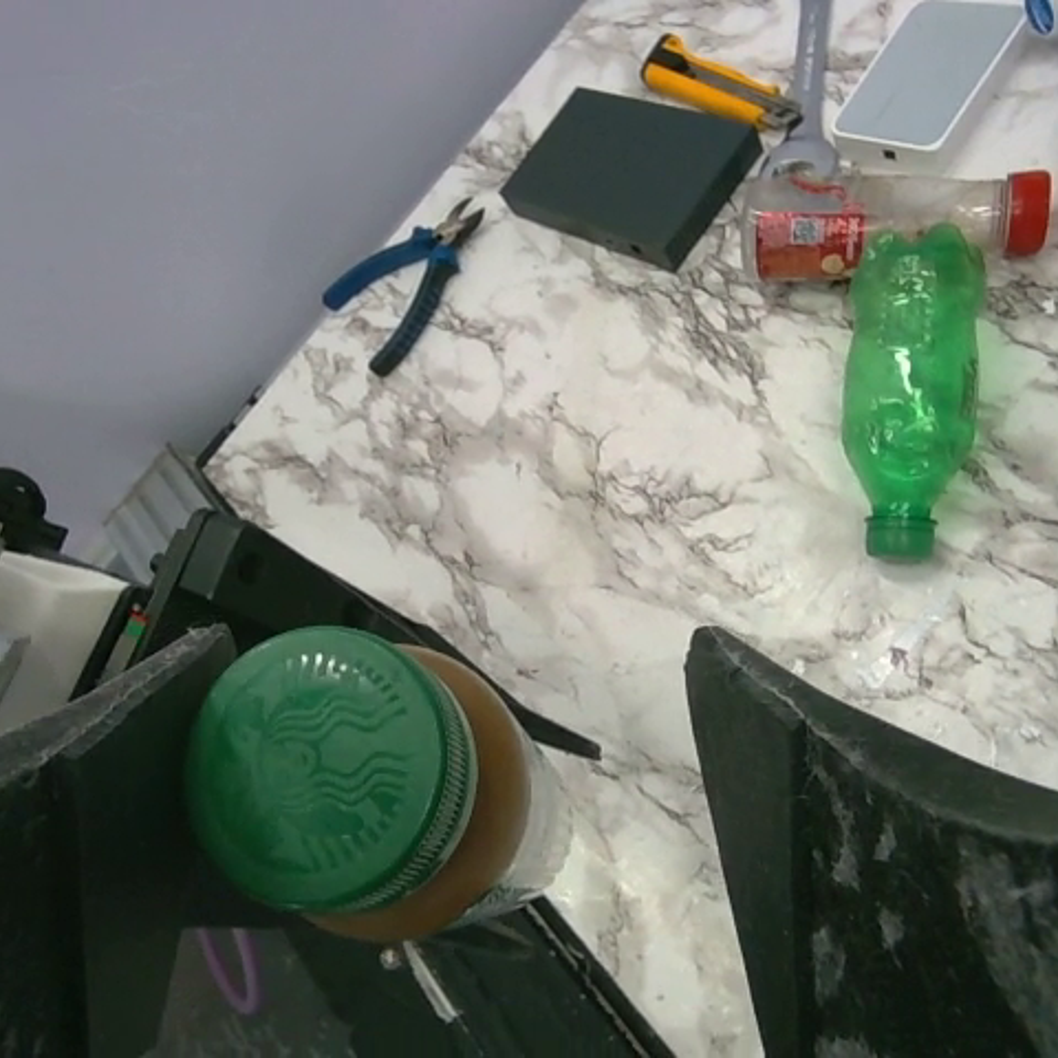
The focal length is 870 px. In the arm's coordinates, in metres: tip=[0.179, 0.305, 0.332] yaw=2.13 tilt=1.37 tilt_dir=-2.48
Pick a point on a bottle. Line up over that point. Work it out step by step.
Bottle: at (918, 287)
Where the gripper would land: (816, 852)
Offset right in the image ≈ 0.104 m
Offset up in the image ≈ 0.237 m
Image right, in the arm's axes = (cos(yaw), sin(yaw)) = (cos(2.13), sin(2.13)) = (-0.531, 0.848)
Image up, in the arm's axes = (-sin(yaw), cos(yaw)) = (-0.848, -0.531)
Move = offset right × image right + offset up × image up = 0.104 × (-0.531, 0.848) + 0.237 × (-0.848, -0.531) = (-0.256, -0.038) m
Target = tip + move = (0.179, 0.305) + (-0.256, -0.038) = (-0.077, 0.267) m
Length of the move = √((-0.256)² + (-0.038)²) = 0.259 m
Lined up before moving (within 0.02 m)? 0.259 ≥ 0.02, so no
